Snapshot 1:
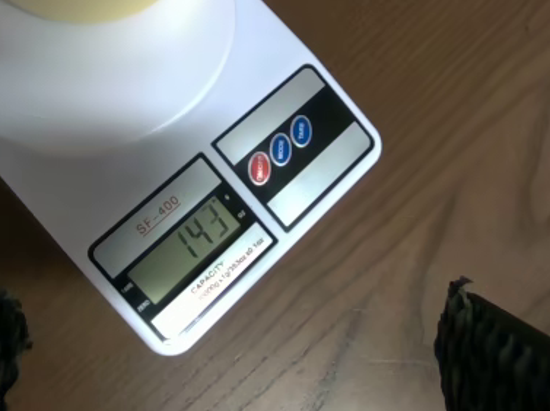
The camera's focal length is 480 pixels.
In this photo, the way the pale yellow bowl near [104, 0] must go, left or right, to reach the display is right.
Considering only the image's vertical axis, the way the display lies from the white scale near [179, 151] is down.
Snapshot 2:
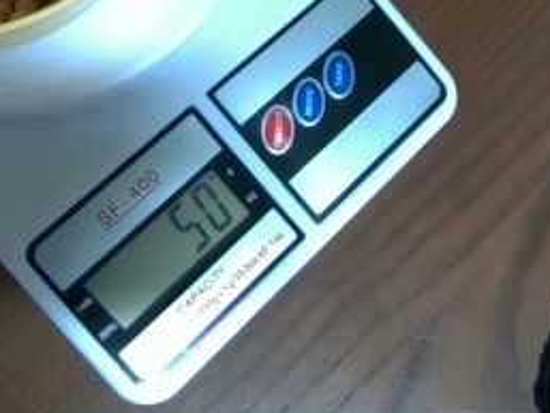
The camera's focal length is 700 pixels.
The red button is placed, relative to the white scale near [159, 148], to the right in this shot.
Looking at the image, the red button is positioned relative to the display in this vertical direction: up.
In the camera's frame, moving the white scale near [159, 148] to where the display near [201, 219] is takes 1 centimeter right, 2 centimeters down and 0 centimeters back.
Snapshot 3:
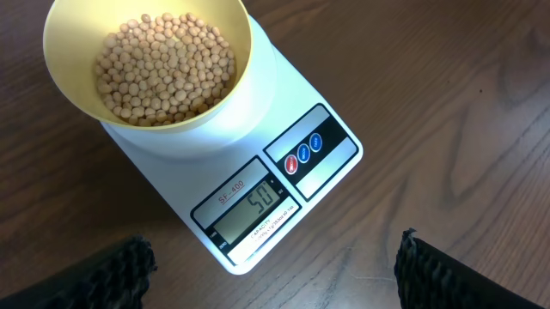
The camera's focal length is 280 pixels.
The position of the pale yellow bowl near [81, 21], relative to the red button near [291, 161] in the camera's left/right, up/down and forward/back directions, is 13 centimeters left, 9 centimeters up and 6 centimeters back.
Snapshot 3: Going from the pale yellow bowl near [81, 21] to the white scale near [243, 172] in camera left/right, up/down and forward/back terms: 9 centimeters right, 10 centimeters down and 5 centimeters forward.
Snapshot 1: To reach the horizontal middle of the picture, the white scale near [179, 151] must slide right.
